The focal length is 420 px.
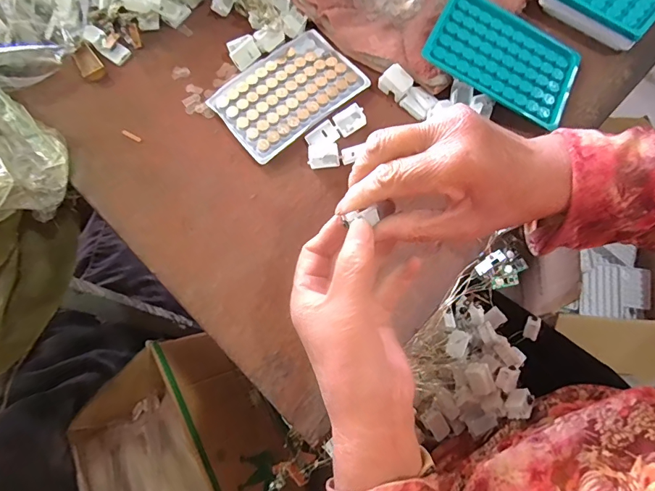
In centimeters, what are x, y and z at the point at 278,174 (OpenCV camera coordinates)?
(-4.3, -6.3, 37.2)

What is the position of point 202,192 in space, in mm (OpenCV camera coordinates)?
(-112, -48, 377)

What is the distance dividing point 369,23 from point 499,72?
134mm

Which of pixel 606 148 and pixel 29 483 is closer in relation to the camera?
pixel 606 148

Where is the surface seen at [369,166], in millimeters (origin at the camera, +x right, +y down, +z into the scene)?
(24, -45, 235)

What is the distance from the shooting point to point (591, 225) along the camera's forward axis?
26.4cm

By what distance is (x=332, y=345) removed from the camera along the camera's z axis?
23.0 cm

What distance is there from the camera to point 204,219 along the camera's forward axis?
1.209 feet

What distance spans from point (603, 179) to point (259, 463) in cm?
52.3

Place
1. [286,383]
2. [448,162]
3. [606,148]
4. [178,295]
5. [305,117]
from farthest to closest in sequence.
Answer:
[305,117], [178,295], [286,383], [606,148], [448,162]

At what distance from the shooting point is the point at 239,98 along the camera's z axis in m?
0.392

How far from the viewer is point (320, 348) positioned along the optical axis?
0.781 ft

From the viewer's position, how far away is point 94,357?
2.402 ft

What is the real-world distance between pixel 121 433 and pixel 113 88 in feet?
1.920

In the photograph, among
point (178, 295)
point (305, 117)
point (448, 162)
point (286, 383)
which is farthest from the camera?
point (305, 117)

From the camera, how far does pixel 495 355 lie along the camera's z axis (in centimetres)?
39.4

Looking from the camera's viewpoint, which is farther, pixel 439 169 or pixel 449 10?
pixel 449 10

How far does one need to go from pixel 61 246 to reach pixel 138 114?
0.183m

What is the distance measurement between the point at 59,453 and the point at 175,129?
58.7cm

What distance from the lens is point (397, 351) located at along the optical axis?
26.0cm

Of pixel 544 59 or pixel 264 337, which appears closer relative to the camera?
pixel 264 337

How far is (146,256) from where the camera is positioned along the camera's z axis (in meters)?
0.358

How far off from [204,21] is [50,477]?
70.6cm
